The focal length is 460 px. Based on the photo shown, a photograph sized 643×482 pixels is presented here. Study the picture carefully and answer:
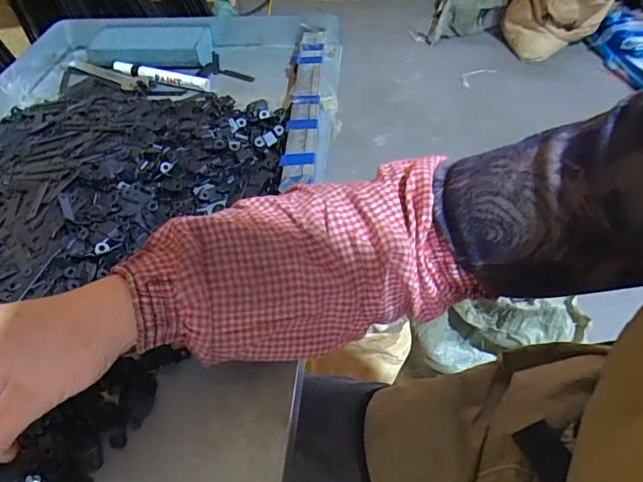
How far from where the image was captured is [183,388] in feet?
1.016

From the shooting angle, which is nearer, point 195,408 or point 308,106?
point 195,408

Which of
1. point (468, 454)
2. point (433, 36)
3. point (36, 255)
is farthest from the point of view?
point (433, 36)

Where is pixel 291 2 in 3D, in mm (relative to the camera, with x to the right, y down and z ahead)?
(-173, -1305, 2569)

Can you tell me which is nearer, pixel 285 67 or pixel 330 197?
pixel 330 197

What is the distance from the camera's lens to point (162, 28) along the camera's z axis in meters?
0.609

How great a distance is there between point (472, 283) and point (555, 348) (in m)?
0.227

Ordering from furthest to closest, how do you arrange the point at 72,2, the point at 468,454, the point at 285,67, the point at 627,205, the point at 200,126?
the point at 72,2 > the point at 285,67 > the point at 200,126 > the point at 468,454 > the point at 627,205

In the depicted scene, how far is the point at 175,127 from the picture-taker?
0.498 m

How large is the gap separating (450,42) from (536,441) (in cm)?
220.0

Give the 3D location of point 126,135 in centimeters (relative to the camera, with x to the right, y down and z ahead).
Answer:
(-21.3, -11.5, 49.3)

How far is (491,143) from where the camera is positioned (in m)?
1.950

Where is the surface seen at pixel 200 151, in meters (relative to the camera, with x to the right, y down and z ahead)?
(-0.123, -0.091, 0.463)

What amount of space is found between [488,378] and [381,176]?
27.8 cm

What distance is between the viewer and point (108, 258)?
1.206 ft

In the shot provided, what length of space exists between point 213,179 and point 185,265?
197 mm

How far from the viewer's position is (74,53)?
641mm

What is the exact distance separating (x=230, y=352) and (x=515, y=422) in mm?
293

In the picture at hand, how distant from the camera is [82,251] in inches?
14.59

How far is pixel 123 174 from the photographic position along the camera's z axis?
43.9 cm

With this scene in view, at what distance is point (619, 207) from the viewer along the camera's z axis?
0.814ft

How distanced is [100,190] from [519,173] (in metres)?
0.352

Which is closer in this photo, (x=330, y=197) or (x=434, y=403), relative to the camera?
(x=330, y=197)
